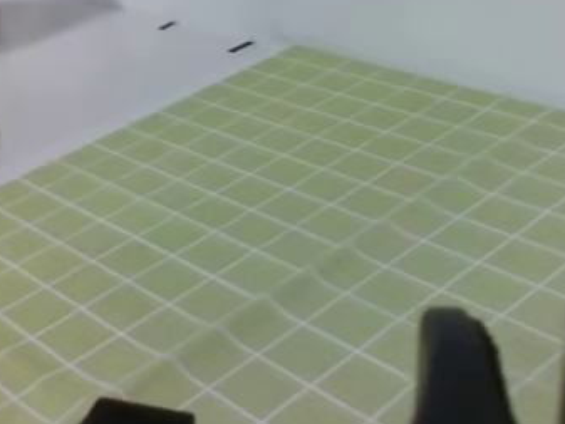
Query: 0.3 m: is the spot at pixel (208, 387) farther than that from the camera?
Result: Yes.
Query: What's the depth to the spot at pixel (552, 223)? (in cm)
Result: 71.1 cm.
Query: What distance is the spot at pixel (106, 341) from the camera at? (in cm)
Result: 65.7 cm.
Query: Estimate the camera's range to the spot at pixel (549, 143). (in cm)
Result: 81.7 cm.
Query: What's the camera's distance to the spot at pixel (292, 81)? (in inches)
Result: 39.5 in.
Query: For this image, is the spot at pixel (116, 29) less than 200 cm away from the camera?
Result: Yes.
